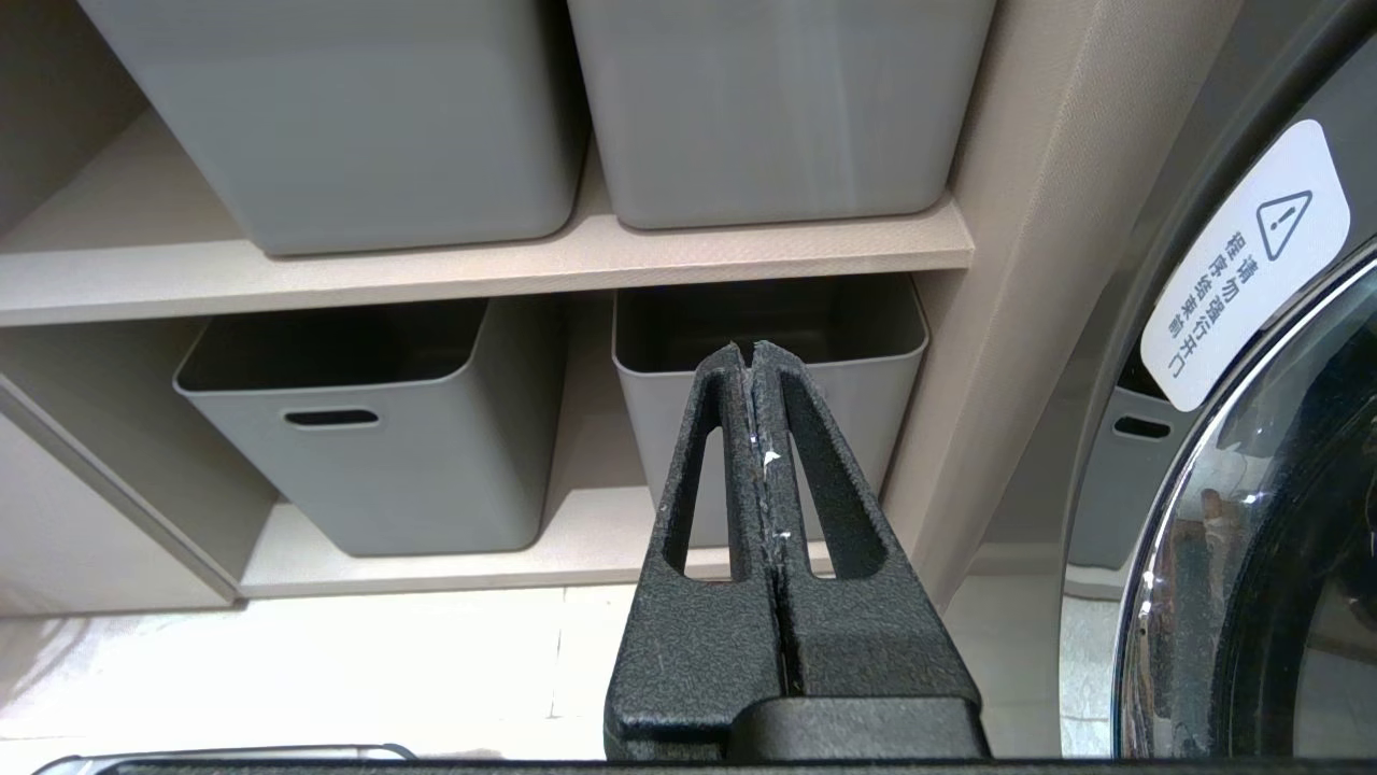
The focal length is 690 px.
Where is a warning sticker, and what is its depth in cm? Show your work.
Location: (1248, 263)
Endpoints: (1152, 379), (1334, 162)
Size in the image = sqrt((1334 - 1152)**2 + (379 - 162)**2) = 283 px
True size ~ 9.2 cm
Distance from the camera = focal length * true size / size in the image = 690 * 9.2 / 283 = 22.4 cm
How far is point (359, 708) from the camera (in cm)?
71.7
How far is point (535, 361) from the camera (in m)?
0.775
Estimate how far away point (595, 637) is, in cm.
75.3
